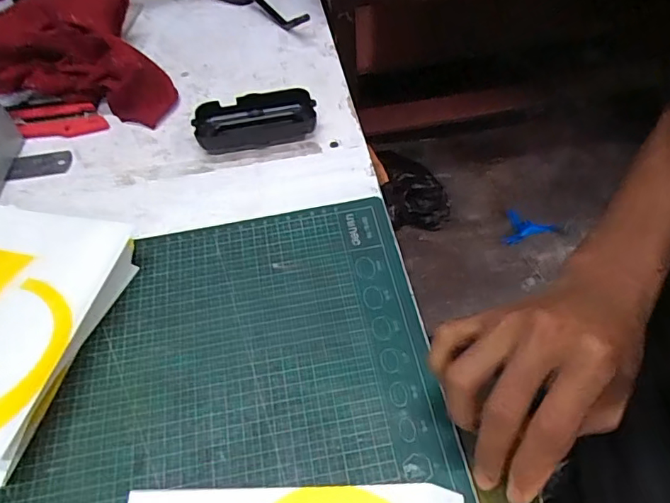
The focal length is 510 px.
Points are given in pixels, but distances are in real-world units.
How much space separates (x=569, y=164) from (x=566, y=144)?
7.2cm

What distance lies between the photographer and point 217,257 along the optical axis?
41.7 centimetres

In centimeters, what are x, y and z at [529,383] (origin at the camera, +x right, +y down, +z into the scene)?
(9.6, 6.5, 25.5)

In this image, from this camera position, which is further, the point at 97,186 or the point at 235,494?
the point at 97,186

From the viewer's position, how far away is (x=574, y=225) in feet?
4.182

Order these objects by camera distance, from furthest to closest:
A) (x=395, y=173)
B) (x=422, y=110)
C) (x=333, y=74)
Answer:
(x=395, y=173), (x=422, y=110), (x=333, y=74)

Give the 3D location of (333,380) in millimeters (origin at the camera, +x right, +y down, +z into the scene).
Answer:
(-1, 88, 348)

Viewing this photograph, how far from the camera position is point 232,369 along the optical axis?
1.174ft

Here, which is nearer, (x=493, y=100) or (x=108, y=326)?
(x=108, y=326)

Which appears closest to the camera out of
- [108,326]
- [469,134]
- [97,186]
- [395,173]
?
[108,326]

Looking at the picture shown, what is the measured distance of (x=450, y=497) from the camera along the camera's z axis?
11.82 inches

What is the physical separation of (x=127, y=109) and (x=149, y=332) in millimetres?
275

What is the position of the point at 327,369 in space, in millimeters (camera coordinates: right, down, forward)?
(-5, 81, 353)

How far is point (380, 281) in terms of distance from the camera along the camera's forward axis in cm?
39.3

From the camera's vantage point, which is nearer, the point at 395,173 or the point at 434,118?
the point at 434,118

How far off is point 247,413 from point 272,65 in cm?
40.3

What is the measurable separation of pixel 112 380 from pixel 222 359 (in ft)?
0.254

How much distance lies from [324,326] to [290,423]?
0.239 ft

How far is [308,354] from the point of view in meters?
0.360

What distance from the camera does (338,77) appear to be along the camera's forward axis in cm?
56.4

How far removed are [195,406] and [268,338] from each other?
0.066m

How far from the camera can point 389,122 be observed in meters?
1.136

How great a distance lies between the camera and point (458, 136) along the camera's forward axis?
1.556 metres
